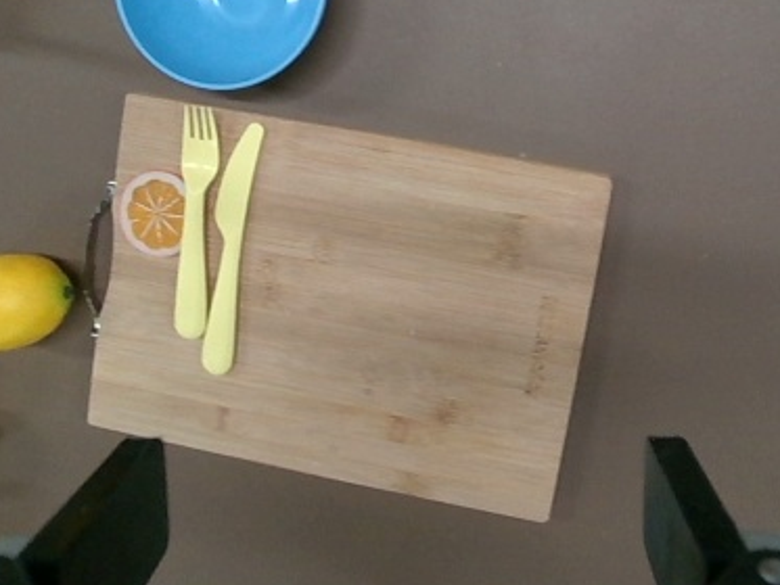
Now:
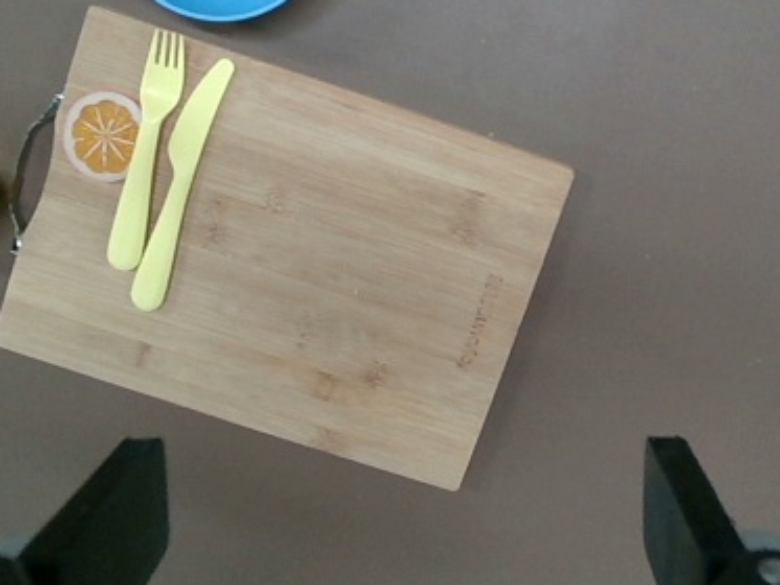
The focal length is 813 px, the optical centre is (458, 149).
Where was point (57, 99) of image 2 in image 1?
[111, 185]
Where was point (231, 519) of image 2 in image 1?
[330, 570]
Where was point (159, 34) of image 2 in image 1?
[190, 109]
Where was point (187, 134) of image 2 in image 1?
[230, 201]
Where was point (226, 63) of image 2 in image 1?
[256, 127]
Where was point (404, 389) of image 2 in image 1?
[476, 423]
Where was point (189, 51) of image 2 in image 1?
[219, 121]
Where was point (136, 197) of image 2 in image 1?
[193, 267]
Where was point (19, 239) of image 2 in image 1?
[97, 321]
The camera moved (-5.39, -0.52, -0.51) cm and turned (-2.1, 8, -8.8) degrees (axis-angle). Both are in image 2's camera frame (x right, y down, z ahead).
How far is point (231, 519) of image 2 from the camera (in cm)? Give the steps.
Same point in image 1: (330, 570)
Lens distortion: small
Corrected for the turn = (330, 570) rotated by (2.1, -8, 8.8) degrees = (151, 514)
Shift in x = 151 - 231 = -80 px
Pixels from centre = 151 - 458 = -307 px
Depth = (focal length * move right - pixels from centre * move ahead) / shift = (813 * (-5.39) - (-307) * (-0.51)) / (-80) = (-4382.07 - 156.57) / (-80) = -4538.64 / (-80) = 56.7 cm
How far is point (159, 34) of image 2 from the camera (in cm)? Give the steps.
Same point in image 1: (190, 109)
Lens distortion: small
Corrected for the turn = (190, 109) rotated by (2.1, -8, 8.8) degrees = (69, 24)
Shift in x = 69 - 159 = -90 px
Pixels from centre = 69 - 458 = -389 px
Depth = (focal length * move right - pixels from centre * move ahead) / shift = (813 * (-5.39) - (-389) * (-0.51)) / (-90) = (-4382.07 - 198.39) / (-90) = -4580.46 / (-90) = 50.9 cm
